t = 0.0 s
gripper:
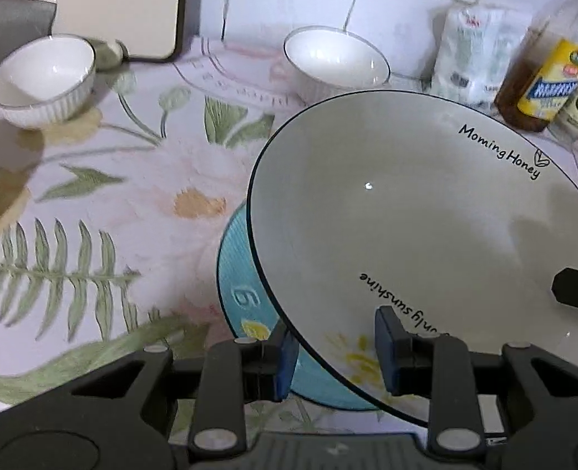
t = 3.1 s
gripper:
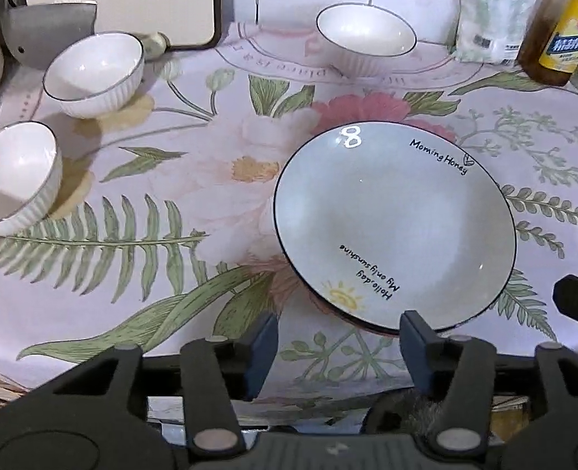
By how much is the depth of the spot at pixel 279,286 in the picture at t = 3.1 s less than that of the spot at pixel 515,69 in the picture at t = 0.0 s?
15.0 centimeters.

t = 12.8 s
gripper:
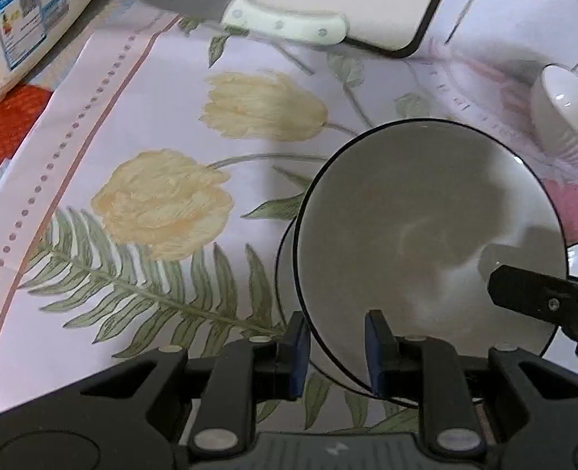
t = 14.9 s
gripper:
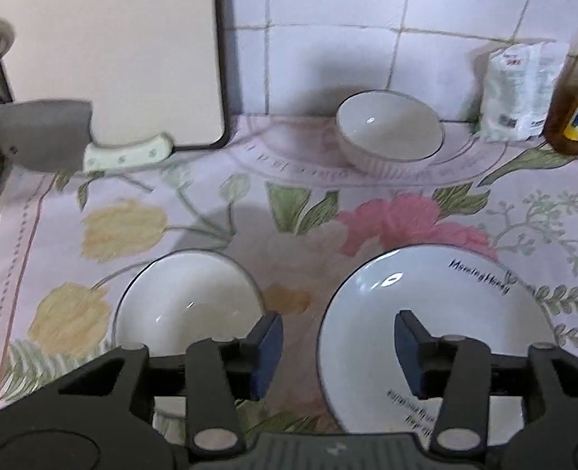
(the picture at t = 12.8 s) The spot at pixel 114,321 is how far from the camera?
23.1 centimeters.

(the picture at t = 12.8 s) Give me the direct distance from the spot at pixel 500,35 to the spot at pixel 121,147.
38.9 centimeters.

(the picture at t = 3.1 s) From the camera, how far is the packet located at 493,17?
44.3 centimeters.

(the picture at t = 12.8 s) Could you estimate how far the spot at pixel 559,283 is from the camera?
13.2 centimeters.

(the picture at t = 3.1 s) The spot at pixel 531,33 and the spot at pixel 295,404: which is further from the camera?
The spot at pixel 531,33.

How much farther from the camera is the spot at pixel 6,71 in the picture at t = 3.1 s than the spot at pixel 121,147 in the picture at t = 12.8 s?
18.8 centimeters.

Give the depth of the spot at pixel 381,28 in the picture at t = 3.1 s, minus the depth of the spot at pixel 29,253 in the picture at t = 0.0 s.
16.5 centimeters.

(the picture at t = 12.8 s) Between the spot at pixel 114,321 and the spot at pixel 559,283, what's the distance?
23.2 centimeters.

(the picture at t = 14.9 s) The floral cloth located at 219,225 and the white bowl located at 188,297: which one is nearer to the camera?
The white bowl.

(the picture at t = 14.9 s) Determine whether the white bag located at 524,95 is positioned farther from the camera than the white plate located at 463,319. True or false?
True.

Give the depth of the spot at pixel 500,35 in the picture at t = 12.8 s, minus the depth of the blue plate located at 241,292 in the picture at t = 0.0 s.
9.0 centimeters.

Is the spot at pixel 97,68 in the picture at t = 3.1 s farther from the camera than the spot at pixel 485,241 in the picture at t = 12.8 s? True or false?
True.

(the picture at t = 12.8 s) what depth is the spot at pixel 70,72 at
29.7 centimeters.

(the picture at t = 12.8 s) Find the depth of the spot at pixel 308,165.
30.0 centimeters.

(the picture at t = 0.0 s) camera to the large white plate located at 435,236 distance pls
20.2 centimeters.

